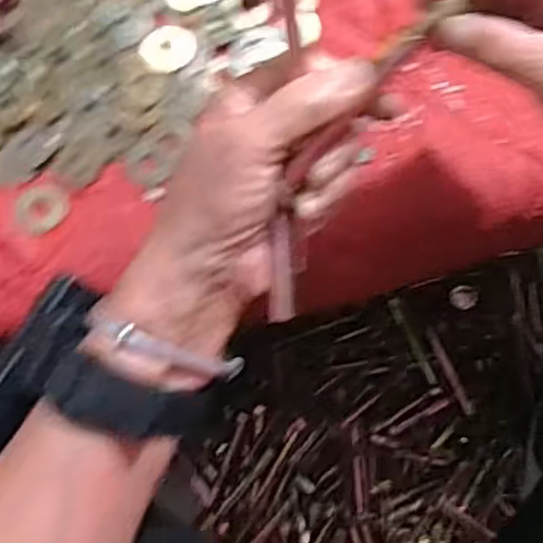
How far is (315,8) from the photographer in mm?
406

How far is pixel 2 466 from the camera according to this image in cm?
31.4

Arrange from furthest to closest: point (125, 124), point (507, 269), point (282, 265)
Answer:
point (507, 269) → point (125, 124) → point (282, 265)

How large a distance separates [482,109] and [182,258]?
0.678ft

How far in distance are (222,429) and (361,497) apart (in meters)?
0.153

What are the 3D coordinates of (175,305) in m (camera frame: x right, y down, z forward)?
(-0.038, 0.013, 0.307)

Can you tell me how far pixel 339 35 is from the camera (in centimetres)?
40.5

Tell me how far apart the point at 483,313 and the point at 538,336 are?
0.065 meters

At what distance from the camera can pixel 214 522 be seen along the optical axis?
0.765 meters

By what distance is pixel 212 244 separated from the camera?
11.92 inches

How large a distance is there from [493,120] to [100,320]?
0.242 meters

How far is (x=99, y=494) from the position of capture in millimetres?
311

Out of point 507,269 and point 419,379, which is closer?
point 419,379

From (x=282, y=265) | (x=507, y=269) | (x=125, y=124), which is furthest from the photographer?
(x=507, y=269)

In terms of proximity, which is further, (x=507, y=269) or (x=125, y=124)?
(x=507, y=269)

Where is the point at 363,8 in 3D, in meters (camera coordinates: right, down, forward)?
(0.055, -0.156, 0.409)

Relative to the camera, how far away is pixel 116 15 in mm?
411

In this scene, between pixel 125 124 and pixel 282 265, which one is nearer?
pixel 282 265

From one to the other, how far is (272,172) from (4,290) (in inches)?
6.98

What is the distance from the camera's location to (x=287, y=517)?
75.4 centimetres

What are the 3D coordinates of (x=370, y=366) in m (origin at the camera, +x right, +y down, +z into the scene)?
(0.103, 0.096, 0.729)

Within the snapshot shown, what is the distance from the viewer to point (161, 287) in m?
0.305

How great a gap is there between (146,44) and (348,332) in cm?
40.0
